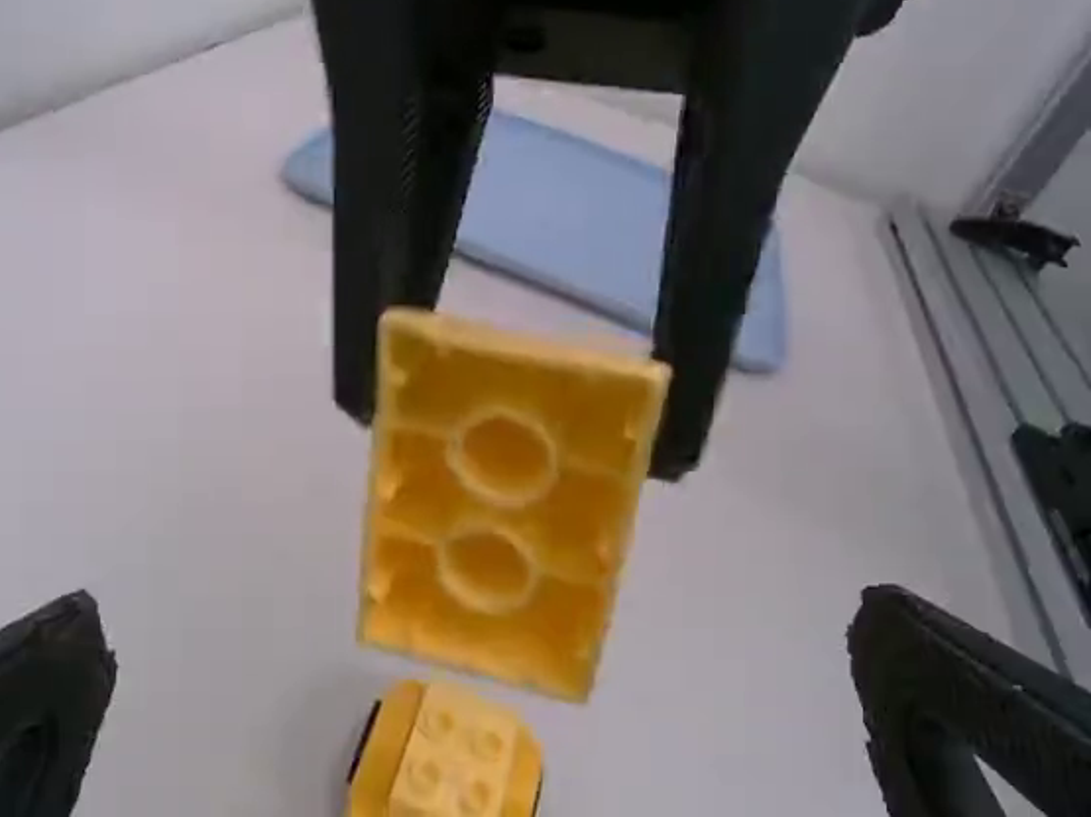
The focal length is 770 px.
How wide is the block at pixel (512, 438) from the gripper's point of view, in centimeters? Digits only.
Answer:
3
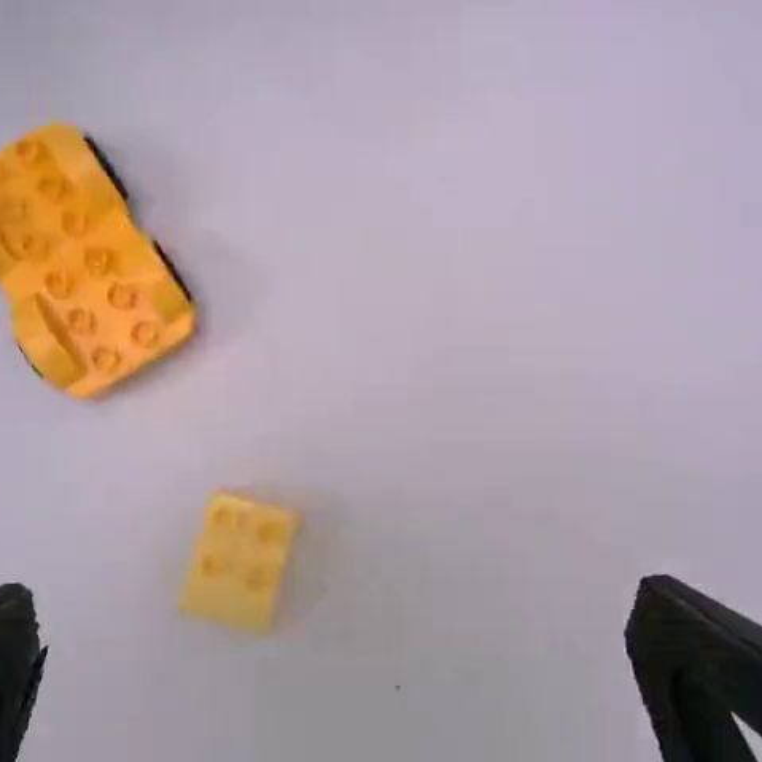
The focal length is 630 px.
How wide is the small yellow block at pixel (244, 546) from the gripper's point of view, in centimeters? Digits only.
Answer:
3
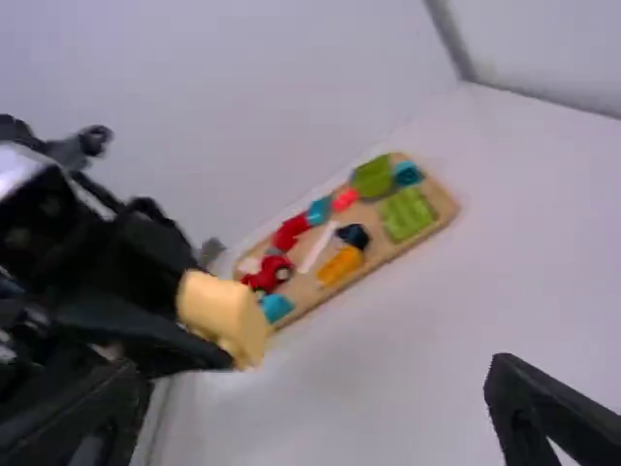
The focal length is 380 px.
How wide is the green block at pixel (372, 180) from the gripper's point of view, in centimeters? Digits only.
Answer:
6
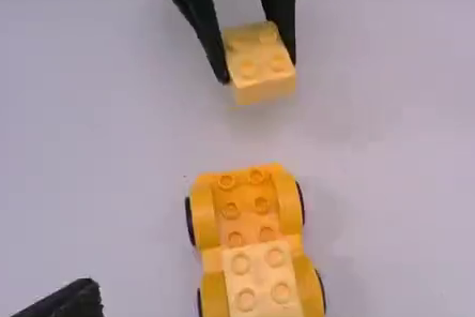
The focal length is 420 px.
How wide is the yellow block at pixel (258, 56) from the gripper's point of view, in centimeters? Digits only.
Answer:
3
